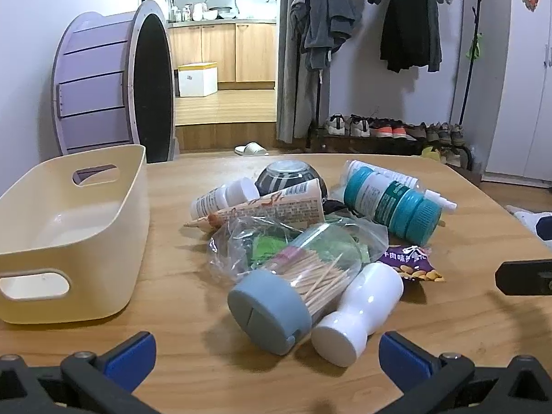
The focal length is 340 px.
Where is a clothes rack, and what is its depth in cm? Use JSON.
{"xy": [477, 10], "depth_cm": 140.5}
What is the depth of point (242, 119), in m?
2.108
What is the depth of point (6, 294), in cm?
18.6
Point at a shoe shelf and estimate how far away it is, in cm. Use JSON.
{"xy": [391, 131], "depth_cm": 180.4}
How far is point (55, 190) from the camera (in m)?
0.324
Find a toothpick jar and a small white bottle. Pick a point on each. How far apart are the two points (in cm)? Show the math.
Toothpick jar: pixel (286, 296), depth ≈ 18.1 cm
Small white bottle: pixel (357, 314), depth ≈ 19.3 cm
Gap across the image ≈ 4.4 cm
Depth gap = 19.3 - 18.1 = 1.2 cm
Distance = √(gap across the image² + depth gap²) = √(4.4² + 1.2²) = 4.6 cm
